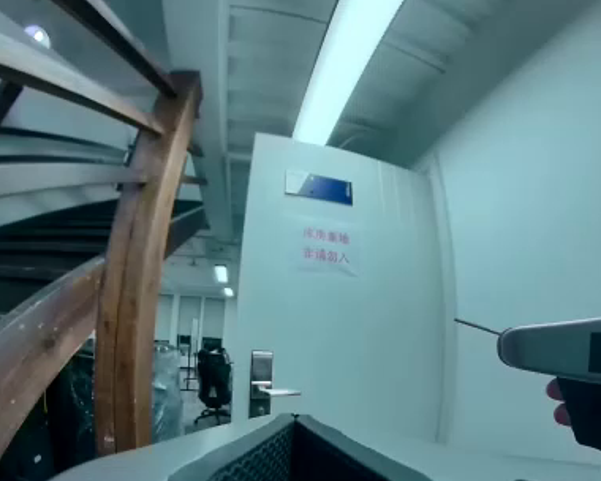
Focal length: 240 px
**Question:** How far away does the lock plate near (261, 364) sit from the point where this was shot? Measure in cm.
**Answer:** about 67 cm

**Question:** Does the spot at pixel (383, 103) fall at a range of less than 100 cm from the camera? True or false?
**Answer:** false

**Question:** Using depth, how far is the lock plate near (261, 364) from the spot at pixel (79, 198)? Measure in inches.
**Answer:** about 100 in

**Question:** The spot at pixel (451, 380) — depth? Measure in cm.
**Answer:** about 77 cm

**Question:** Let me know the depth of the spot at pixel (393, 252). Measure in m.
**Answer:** about 0.95 m

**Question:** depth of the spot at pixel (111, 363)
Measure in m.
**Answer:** about 0.52 m

